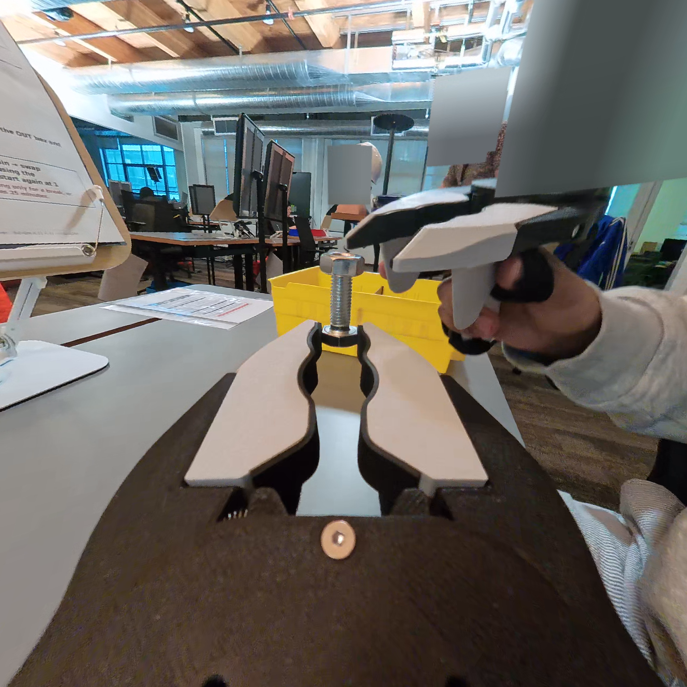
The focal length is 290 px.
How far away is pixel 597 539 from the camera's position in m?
0.27

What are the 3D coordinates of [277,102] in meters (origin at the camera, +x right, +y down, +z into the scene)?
(-1.089, -3.969, 4.754)

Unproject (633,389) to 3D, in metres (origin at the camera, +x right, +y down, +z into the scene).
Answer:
(0.207, 0.033, 0.206)

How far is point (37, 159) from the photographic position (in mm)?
289

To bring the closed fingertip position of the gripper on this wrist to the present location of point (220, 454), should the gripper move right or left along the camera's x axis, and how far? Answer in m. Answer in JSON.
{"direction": "left", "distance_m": 0.028}

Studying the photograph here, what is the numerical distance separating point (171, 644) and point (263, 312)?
0.62m

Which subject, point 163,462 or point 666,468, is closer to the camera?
point 163,462

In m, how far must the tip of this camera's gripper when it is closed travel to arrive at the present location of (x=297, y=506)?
0.14

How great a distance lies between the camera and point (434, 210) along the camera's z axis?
16.9 centimetres

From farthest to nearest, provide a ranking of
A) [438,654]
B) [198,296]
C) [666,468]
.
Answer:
[198,296]
[666,468]
[438,654]

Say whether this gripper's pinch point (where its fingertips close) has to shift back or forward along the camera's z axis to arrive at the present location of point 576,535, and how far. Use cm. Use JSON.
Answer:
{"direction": "back", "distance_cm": 9.0}

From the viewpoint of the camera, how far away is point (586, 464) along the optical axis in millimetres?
1334

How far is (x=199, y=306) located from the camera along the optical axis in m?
0.63

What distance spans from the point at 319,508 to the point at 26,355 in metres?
0.43

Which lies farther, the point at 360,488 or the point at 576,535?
the point at 360,488

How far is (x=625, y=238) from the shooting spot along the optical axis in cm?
179.2

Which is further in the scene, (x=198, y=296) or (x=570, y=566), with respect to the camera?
(x=198, y=296)

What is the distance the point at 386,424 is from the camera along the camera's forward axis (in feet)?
0.25

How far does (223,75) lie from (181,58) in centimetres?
114.3

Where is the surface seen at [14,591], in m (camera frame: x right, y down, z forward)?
(-0.167, 0.126, 0.146)

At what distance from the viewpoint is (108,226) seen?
1.116ft

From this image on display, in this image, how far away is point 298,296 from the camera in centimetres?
42.4

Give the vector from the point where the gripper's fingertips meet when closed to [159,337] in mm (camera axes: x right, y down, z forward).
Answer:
(-290, 0, 312)

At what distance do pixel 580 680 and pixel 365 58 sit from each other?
5.37m

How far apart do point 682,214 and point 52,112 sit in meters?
5.77

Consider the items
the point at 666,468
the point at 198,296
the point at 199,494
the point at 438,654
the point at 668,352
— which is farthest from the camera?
the point at 198,296

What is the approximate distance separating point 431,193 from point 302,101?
5.91m
